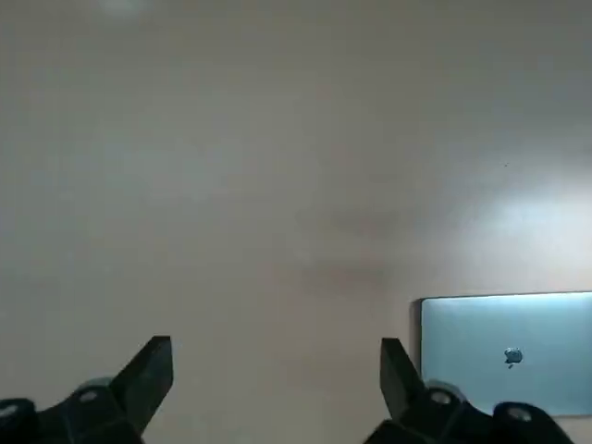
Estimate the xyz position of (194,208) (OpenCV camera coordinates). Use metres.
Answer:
(-0.166, -0.030, 0.577)

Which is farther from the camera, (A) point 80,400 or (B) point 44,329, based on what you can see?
(B) point 44,329

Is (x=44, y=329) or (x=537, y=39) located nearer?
(x=537, y=39)

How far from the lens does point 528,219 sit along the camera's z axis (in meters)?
0.58

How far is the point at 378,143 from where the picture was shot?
0.57m

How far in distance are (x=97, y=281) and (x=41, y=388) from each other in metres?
0.21

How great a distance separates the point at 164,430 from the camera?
23.86 inches

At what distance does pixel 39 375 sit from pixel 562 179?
92.2cm

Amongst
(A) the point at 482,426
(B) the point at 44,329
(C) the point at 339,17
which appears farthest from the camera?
(B) the point at 44,329

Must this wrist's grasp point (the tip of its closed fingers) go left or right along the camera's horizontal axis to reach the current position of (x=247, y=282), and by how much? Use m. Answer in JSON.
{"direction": "left", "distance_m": 0.074}

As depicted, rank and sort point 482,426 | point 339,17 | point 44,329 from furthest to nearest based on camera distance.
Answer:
point 44,329 > point 339,17 > point 482,426

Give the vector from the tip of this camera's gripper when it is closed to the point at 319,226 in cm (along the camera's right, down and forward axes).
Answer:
(4.3, -5.2, 42.3)

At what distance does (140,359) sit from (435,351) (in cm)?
56.6

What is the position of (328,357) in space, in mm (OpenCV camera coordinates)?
(52, 217, 597)

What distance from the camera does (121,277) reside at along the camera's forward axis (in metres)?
0.59

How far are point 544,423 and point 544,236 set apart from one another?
0.60 metres

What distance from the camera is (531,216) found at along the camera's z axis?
22.75 inches

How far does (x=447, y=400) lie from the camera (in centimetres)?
9.5

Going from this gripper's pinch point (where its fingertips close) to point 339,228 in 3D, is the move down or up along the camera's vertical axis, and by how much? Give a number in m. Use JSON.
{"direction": "up", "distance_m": 0.049}

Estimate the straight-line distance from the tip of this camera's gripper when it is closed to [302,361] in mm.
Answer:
474

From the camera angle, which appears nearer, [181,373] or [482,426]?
[482,426]

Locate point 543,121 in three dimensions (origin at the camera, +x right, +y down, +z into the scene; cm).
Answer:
(38.9, -16.7, 56.4)

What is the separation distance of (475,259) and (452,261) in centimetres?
3.8

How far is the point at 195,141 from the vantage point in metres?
0.57

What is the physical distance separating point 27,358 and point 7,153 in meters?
0.34

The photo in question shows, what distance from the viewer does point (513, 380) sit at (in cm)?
59.3

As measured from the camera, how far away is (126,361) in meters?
0.60
